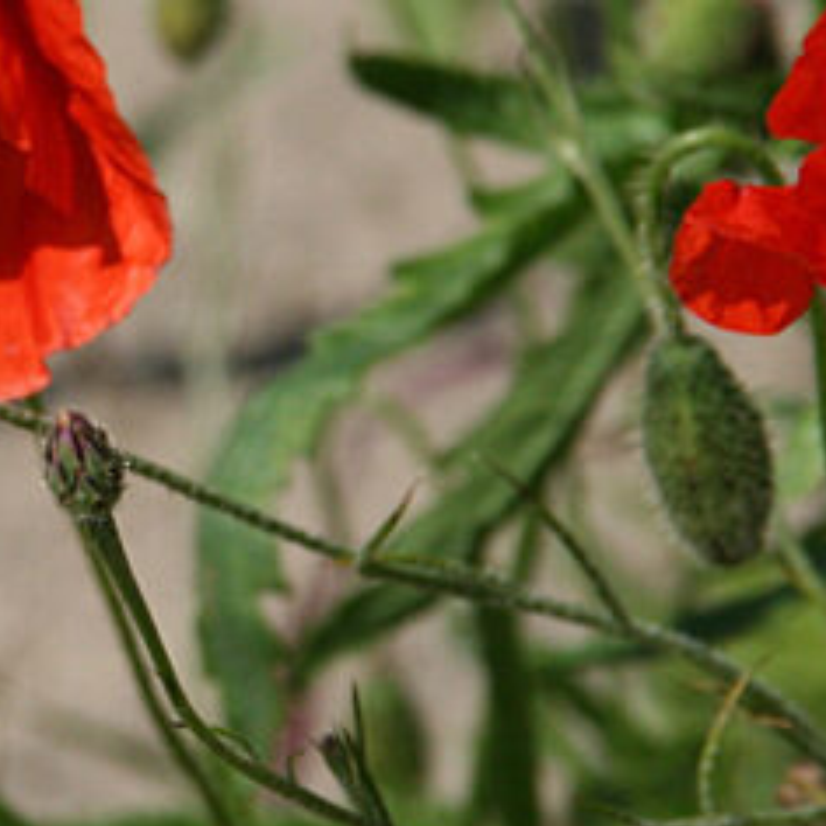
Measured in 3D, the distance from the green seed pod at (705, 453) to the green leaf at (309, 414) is 5.1 centimeters.
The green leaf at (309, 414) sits 40.5 centimeters from the camera.
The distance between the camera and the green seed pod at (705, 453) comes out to 36.7 centimeters.
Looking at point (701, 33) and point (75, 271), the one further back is point (701, 33).
